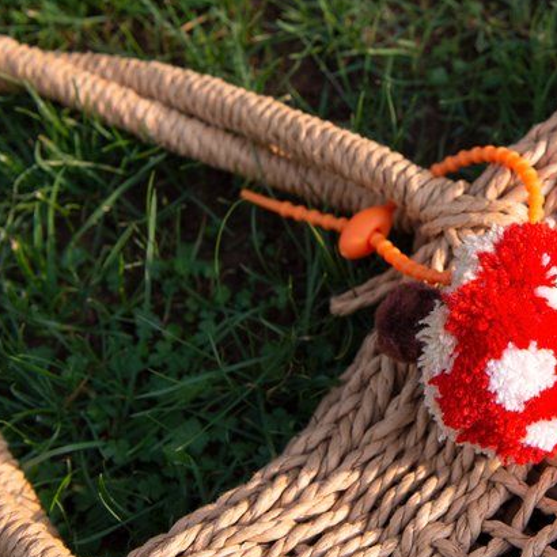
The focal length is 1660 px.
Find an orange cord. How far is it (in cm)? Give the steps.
Position in the image: (381, 216)
Edges: (245, 200), (538, 184)
Size in the image = √((538 - 245)² + (200 - 184)²) = 293 px
True size ≈ 7.9 cm
Distance from the camera = focal length × true size / size in the image = 1660 × 7.9 / 293 = 44.8 cm
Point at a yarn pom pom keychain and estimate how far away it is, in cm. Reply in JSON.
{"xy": [497, 322], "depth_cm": 38.3}
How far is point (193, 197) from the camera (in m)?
0.516
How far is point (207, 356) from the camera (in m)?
0.489
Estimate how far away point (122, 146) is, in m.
0.513
